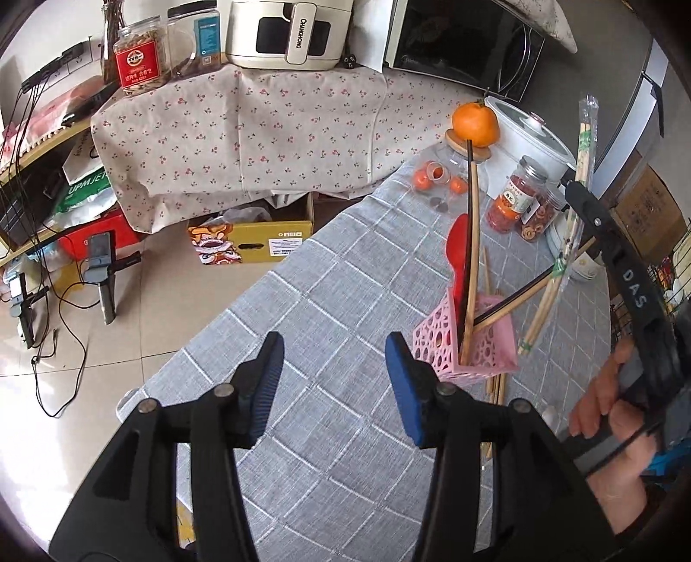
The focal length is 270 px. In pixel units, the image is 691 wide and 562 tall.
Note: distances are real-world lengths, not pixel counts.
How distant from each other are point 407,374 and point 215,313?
54.0cm

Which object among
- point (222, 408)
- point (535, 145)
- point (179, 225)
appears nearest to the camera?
point (222, 408)

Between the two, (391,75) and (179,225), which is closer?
(391,75)

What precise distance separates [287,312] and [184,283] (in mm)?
413

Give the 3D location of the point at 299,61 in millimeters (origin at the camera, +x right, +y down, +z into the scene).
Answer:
(-54, -337, 324)

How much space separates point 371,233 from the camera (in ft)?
1.217

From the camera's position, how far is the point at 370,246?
1.176 ft

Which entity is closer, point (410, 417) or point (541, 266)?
point (410, 417)

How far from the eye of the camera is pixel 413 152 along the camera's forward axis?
22.70 inches

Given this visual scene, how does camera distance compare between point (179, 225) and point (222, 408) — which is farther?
point (179, 225)

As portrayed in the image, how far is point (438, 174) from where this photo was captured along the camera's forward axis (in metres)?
0.416

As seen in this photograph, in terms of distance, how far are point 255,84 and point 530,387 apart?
2.123 feet

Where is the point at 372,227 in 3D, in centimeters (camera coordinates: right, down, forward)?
(5.6, -6.6, 37.9)

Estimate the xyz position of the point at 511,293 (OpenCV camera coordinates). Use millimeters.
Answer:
(278, 33, 349)

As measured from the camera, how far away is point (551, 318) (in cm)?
33.3

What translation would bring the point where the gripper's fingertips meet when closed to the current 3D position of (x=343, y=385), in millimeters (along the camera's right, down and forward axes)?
(10, 81, 125)

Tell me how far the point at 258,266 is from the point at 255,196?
0.169m

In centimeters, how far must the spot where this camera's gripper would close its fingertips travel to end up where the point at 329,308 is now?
17.1

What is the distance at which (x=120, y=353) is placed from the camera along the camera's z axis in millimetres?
446

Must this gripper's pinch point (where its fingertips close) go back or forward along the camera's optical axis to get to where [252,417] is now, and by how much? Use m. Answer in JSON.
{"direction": "back", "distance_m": 0.060}

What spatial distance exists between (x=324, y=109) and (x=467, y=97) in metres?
0.382

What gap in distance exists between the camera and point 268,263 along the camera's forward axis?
0.622 m

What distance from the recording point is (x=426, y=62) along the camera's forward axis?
1.235 ft

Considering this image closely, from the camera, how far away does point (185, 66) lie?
30.8cm

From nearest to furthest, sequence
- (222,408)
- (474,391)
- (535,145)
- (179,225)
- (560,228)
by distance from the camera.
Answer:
(222,408), (474,391), (535,145), (560,228), (179,225)

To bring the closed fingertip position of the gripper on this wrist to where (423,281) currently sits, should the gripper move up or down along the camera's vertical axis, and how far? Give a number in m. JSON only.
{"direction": "up", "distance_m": 0.023}

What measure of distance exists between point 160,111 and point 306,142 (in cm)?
30.5
